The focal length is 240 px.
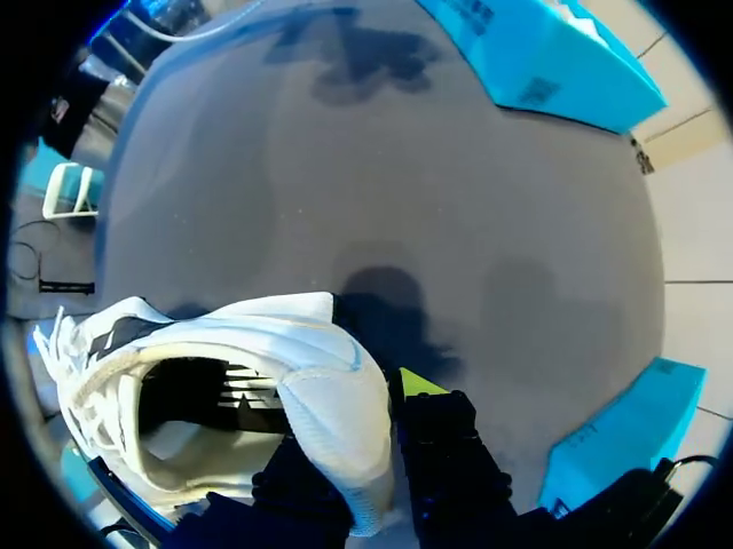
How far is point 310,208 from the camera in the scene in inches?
7.27

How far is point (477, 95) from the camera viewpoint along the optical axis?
0.618ft

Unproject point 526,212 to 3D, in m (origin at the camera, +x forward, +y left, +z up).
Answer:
(0.189, -0.133, 0.064)

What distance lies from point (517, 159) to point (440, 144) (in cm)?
8.1

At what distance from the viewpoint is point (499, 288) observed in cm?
18.8

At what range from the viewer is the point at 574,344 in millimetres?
191

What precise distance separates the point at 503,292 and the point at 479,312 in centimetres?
2.9

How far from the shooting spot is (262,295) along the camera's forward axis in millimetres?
184

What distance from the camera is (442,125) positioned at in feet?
0.61

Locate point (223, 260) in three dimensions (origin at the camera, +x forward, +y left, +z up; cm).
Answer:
(18.3, 14.3, 1.9)

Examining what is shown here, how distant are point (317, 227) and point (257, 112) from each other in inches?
6.25

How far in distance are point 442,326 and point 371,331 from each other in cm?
5.7

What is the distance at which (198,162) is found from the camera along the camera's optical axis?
0.597 feet

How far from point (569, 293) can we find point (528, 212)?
0.09 m

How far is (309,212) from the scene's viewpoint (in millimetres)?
185

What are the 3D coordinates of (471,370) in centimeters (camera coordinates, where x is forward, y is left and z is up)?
(18.8, -7.6, -7.6)

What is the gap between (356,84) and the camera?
0.610ft

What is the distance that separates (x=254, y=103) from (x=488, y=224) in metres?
0.28
